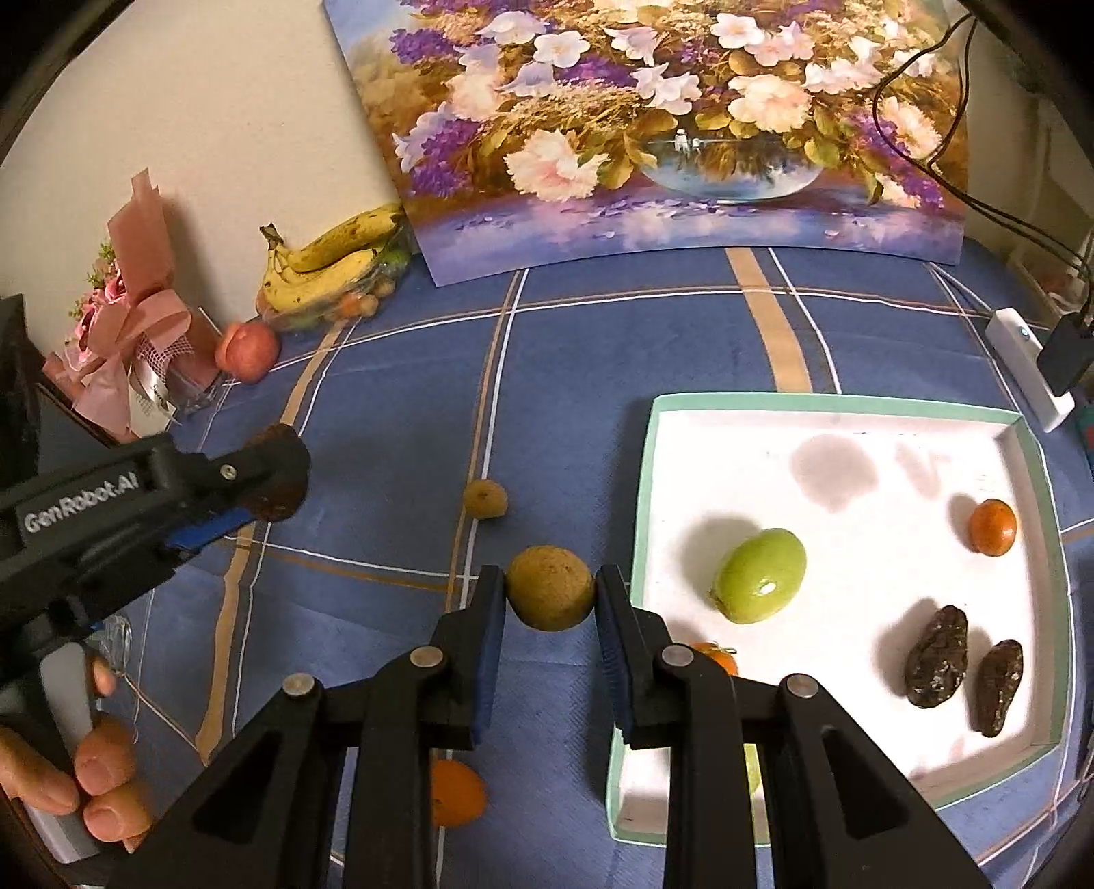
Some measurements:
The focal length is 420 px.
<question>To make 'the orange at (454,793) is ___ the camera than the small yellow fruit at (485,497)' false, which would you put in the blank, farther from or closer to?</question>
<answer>farther from</answer>
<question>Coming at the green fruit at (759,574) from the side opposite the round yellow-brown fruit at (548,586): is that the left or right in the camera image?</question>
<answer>right</answer>
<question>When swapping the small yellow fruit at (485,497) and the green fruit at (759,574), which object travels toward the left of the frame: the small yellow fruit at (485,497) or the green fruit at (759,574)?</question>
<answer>the green fruit</answer>
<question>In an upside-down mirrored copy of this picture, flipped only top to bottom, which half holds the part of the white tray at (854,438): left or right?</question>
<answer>right</answer>
